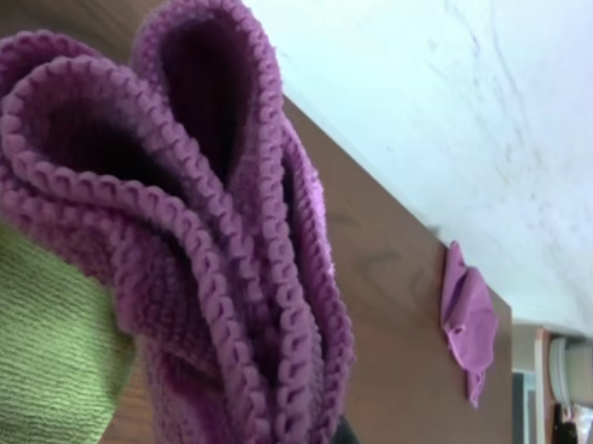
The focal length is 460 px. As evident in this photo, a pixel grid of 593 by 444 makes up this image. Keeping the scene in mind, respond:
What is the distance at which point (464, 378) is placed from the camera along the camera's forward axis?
2.422 ft

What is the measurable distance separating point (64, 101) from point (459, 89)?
414mm

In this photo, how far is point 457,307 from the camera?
680mm

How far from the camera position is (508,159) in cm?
53.1

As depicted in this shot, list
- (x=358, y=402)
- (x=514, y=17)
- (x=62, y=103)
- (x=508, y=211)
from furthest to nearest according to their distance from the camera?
(x=508, y=211), (x=358, y=402), (x=514, y=17), (x=62, y=103)

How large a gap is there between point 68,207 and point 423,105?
1.391ft

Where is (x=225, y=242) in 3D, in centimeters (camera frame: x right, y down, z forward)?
(-1.2, 0.3, 7.6)

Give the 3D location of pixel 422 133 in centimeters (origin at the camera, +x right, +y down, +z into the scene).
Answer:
(13.1, -9.3, 49.3)

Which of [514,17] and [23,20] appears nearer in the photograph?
[23,20]

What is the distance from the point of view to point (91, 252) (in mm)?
75

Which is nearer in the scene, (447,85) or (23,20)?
(23,20)

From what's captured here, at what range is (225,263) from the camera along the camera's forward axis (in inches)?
2.94

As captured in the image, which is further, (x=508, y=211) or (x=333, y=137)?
(x=508, y=211)

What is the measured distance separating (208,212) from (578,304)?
1191 mm

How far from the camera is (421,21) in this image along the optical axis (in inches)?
14.13

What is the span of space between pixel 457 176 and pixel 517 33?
9.04 inches

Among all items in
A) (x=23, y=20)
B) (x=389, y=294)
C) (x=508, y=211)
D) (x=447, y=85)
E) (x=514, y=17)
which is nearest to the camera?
(x=23, y=20)

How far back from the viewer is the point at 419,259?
628mm

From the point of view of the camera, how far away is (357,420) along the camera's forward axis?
45.6 cm

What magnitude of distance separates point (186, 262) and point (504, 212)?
0.66m

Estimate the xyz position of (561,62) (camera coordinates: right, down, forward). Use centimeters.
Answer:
(21.8, -13.2, 39.1)

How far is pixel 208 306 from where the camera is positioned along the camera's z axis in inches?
2.80

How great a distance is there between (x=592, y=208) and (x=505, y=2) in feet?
1.29
